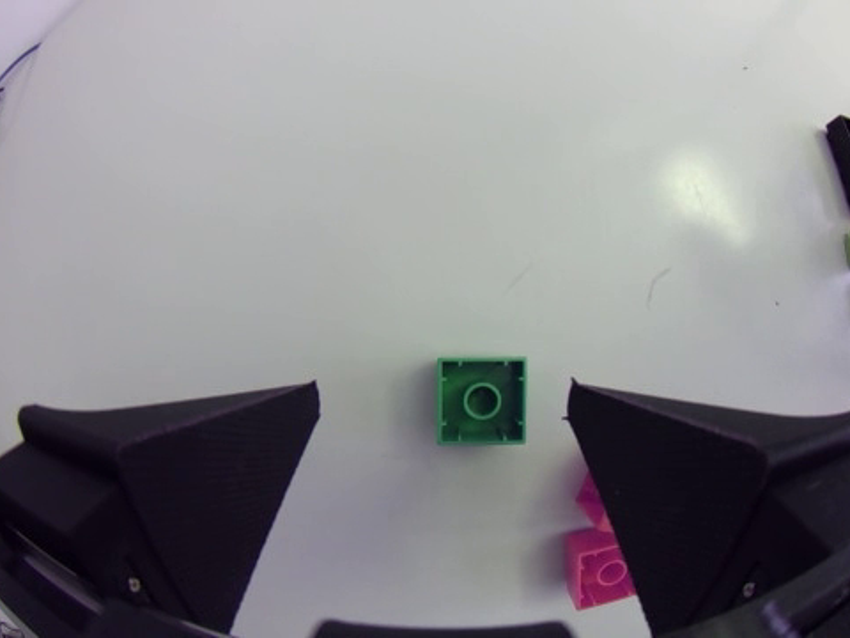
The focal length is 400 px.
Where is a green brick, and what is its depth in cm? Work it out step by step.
Pixel: (480, 397)
Edges: (438, 401), (525, 401)
Size in the image = 525 - 438 = 87 px
Physical size ≈ 3.1 cm
Distance = focal length × physical size / size in the image = 400 × 3.1 / 87 = 14.3 cm
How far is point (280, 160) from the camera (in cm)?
17.9
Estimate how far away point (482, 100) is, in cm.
17.8
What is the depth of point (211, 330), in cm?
16.8
